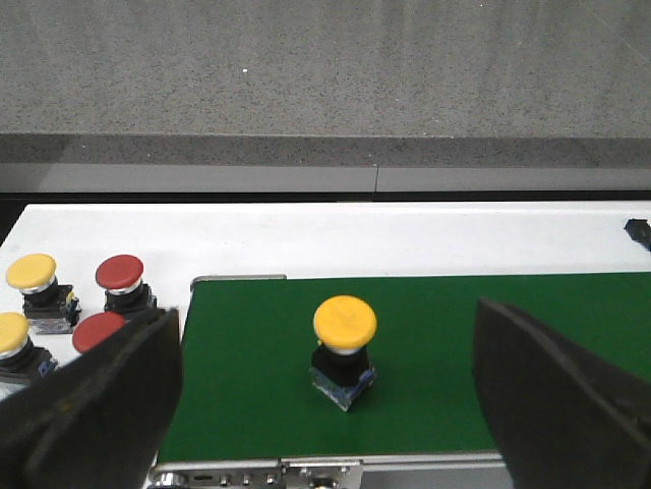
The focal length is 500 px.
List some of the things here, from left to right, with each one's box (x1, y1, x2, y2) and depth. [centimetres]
1. yellow push button: [0, 313, 28, 355]; 37.5 cm
2. black plastic part: [0, 339, 56, 385]; 39.3 cm
3. yellow push button: [6, 254, 56, 289]; 41.6 cm
4. black plastic part: [23, 283, 79, 326]; 43.6 cm
5. red push button: [96, 255, 143, 289]; 41.8 cm
6. black plastic part: [104, 283, 157, 319]; 43.5 cm
7. green board: [159, 273, 651, 463]; 34.7 cm
8. black plastic part: [311, 344, 370, 387]; 32.4 cm
9. yellow push button: [314, 295, 377, 349]; 30.3 cm

